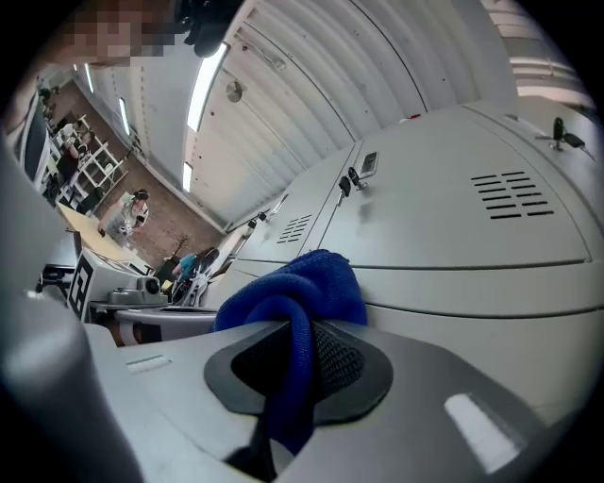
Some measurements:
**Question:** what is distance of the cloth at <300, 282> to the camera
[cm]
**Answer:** It's about 10.1 cm away.

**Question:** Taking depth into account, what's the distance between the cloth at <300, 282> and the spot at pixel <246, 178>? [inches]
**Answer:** Estimated: 104.8 in.

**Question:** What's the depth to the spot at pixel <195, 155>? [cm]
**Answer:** 217.5 cm or so.

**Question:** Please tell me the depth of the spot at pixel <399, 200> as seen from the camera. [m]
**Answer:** 0.137 m.

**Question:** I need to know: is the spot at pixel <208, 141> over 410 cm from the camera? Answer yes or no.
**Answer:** No.

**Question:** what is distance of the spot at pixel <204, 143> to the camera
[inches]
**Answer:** The depth is 74.3 in.

